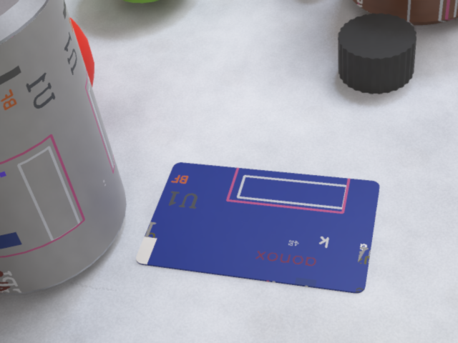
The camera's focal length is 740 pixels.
Could you estimate how far the cap at (376, 53) is from the camera? (in inches)
=> Around 12.6 inches.
What's the depth of the spot at (59, 218) in this frame? (in inches)
=> About 10.0 inches from the camera.
Please verify whether the lens is less than 20 inches from the card at (264, 226). Yes or no?
=> yes
Depth of the spot at (56, 99) from the viewer? (in inches)
=> 9.0 inches or so.
Guess how far the spot at (109, 202) is from the lens. (in inches)
=> Estimated at 10.8 inches.
Measure the card at (264, 226) to the cap at (376, 53), straight line. (in inches)
=> About 3.7 inches, straight-line.
